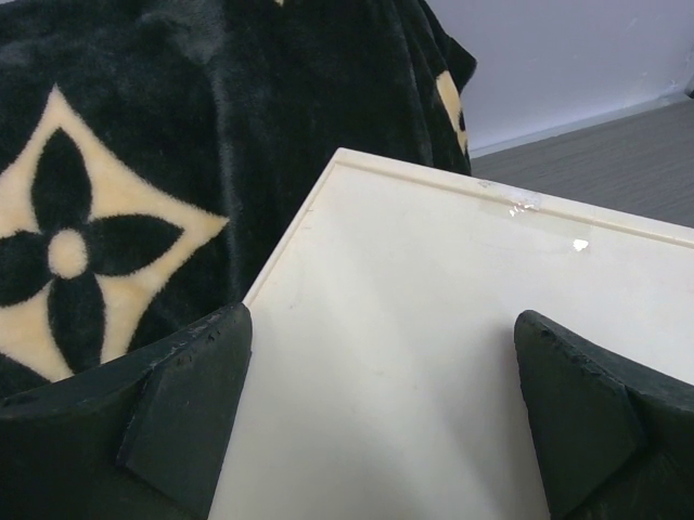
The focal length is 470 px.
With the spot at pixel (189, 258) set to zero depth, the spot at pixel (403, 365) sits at -11 cm.
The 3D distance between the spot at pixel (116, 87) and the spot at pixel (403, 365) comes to 22 cm.
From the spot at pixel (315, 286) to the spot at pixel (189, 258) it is 11 cm.
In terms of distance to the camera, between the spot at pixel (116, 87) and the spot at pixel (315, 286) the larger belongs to the spot at pixel (116, 87).
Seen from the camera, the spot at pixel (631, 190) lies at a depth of 55 cm.
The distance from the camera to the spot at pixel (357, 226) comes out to 18 cm.
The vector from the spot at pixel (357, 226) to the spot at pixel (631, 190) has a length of 51 cm.
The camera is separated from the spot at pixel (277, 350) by 15 cm.
